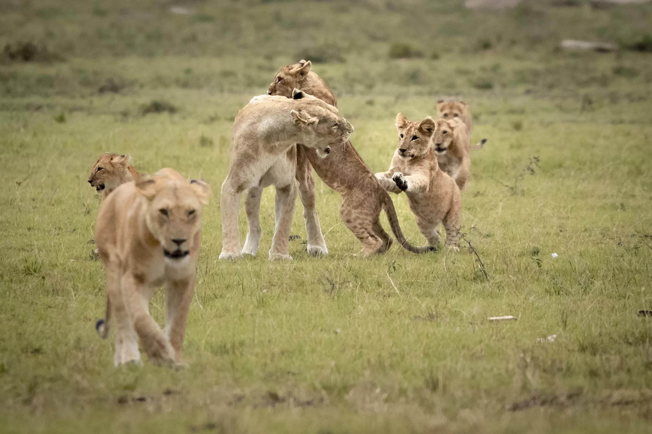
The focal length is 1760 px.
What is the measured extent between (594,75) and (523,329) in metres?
48.3

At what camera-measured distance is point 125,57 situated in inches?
2601

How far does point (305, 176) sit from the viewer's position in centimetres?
1656

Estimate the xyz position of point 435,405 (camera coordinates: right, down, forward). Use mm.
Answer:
(522, 900, 8367)

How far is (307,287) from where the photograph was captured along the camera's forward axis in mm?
13141

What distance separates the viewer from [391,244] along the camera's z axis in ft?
53.8

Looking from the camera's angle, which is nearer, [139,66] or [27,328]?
[27,328]

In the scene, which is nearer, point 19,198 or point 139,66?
point 19,198

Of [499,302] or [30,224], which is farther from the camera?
[30,224]

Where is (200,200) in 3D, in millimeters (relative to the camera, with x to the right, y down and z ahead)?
(-636, -83, 8922)

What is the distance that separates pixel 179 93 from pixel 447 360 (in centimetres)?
3570

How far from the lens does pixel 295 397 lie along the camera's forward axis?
8.68m

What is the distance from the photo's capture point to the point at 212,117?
1395 inches

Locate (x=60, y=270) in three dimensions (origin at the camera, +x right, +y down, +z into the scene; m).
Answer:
(-2.10, 0.43, 13.87)

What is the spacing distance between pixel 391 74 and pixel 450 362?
46.7m

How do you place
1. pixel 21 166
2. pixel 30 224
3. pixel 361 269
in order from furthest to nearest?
1. pixel 21 166
2. pixel 30 224
3. pixel 361 269

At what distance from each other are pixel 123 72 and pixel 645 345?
44.4m

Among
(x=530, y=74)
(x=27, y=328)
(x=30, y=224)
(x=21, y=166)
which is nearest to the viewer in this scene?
(x=27, y=328)

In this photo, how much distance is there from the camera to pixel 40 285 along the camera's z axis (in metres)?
12.9

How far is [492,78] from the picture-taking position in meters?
55.6

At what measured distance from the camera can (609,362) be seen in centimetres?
978

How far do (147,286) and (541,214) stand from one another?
11680 mm

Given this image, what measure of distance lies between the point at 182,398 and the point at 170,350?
2.29ft
